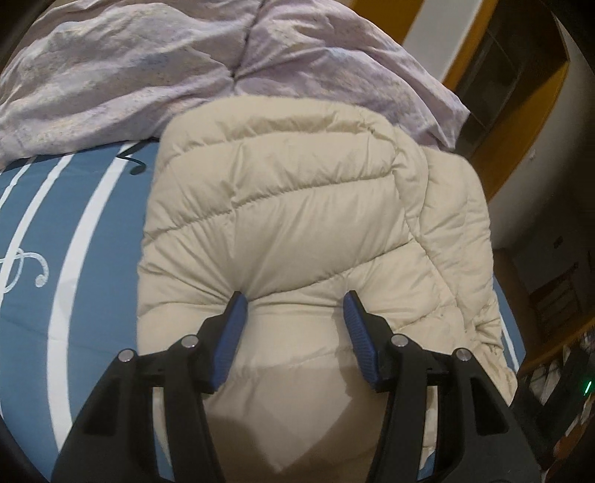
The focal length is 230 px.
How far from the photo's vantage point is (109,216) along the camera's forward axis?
0.650 ft

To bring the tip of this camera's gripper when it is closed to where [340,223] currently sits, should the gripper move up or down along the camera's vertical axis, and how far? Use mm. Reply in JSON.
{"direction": "up", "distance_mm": 45}

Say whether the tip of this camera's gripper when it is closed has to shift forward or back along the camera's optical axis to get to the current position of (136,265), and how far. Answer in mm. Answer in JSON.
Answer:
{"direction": "forward", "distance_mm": 51}

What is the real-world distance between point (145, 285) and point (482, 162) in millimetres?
1757

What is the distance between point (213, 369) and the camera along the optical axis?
0.064 metres

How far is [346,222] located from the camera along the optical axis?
0.121 meters

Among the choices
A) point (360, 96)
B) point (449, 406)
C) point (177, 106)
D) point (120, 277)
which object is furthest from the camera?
point (360, 96)

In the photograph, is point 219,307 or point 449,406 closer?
point 449,406

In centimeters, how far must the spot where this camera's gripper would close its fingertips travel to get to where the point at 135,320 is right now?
14.2

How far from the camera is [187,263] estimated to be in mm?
107

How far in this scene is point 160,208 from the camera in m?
0.110

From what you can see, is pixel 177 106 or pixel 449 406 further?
pixel 177 106

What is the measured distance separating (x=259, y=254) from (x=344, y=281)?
0.050 meters

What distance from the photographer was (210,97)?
309 mm

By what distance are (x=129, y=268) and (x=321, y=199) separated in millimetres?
188

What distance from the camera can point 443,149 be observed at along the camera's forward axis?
46.7 centimetres

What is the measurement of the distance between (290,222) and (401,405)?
0.307 feet

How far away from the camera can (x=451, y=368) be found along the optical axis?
0.191ft

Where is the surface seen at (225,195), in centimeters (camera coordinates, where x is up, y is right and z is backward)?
(2.4, -3.6, -11.1)

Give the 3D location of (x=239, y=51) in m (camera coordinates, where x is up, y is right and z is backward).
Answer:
(0.334, -0.099, -0.286)

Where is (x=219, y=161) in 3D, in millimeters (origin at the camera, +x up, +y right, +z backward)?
(44, -41, -112)

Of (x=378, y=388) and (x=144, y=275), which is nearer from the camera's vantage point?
(x=378, y=388)

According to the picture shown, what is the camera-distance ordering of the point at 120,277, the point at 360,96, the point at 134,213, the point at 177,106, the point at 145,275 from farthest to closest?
the point at 360,96
the point at 177,106
the point at 134,213
the point at 120,277
the point at 145,275

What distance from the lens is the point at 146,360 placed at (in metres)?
0.063

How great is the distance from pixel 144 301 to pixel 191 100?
33.1 centimetres

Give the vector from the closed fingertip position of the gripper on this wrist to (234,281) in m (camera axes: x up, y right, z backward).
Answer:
(0.015, -0.032, 0.015)

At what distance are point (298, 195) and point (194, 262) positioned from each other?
6.4 centimetres
